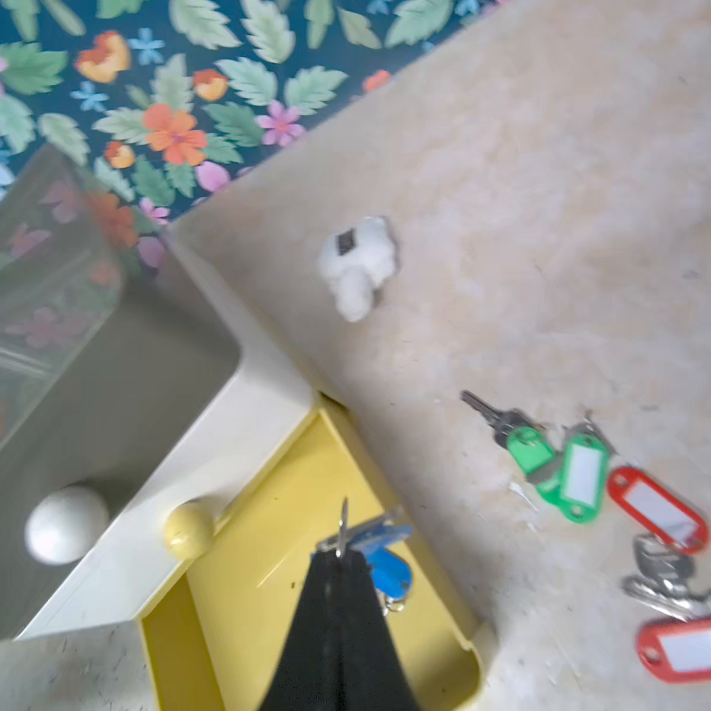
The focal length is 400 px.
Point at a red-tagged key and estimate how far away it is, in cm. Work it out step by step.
Location: (658, 507)
Edges: (645, 527), (670, 492)
Apparent size = sqrt((670 - 645)^2 + (527 - 492)^2) = 43 px
Actual size: about 2.3 cm
Depth = focal length * actual size / apparent size = 400 * 2.3 / 43 = 21.4 cm
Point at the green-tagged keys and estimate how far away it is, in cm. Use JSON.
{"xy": [579, 470], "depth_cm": 23.7}
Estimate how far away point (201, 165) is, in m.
0.546
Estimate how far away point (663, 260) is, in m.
0.261
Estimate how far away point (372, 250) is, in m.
0.339
